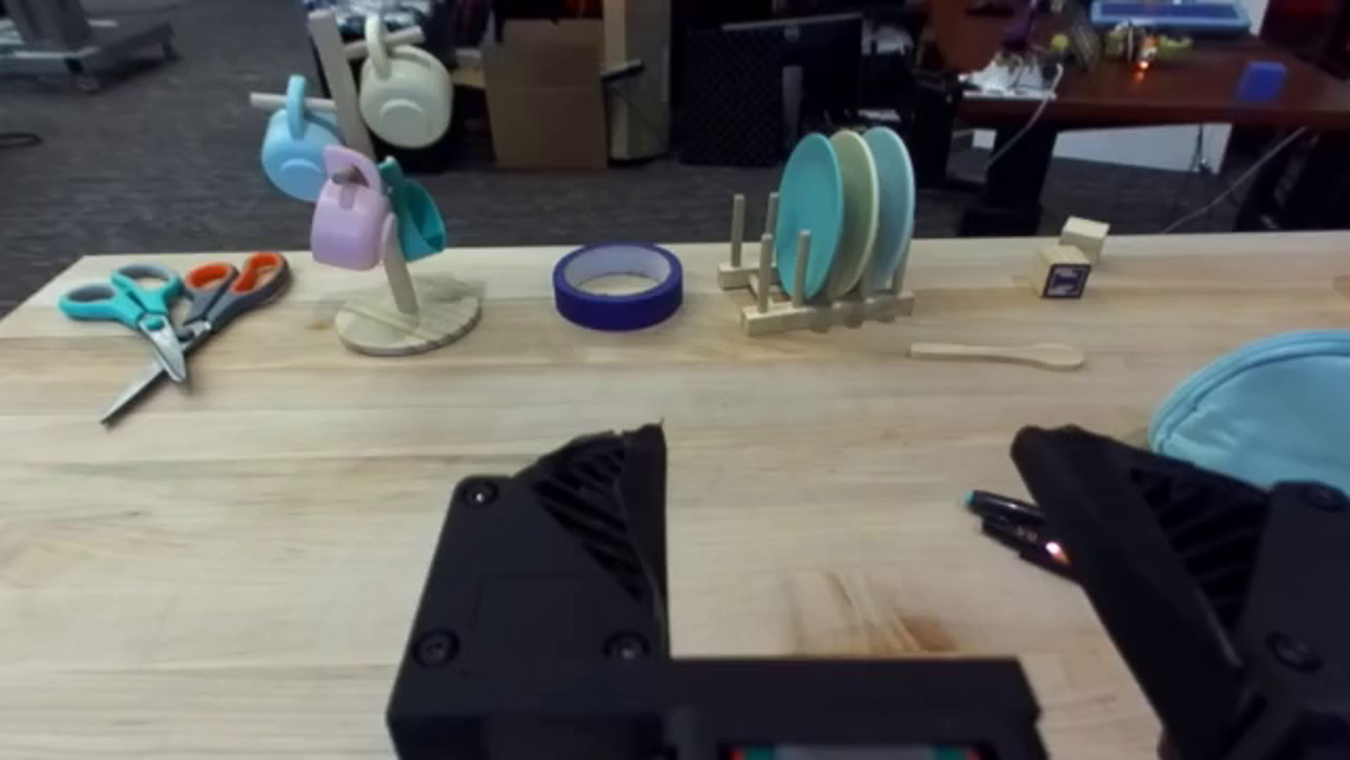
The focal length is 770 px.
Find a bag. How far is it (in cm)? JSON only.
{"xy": [1254, 419], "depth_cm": 36.7}
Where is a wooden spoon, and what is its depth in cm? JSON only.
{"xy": [1062, 357], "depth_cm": 50.7}
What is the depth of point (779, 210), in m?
0.580
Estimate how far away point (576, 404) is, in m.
0.482
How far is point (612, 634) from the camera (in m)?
0.107
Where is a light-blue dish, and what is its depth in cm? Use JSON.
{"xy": [882, 140], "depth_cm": 52.6}
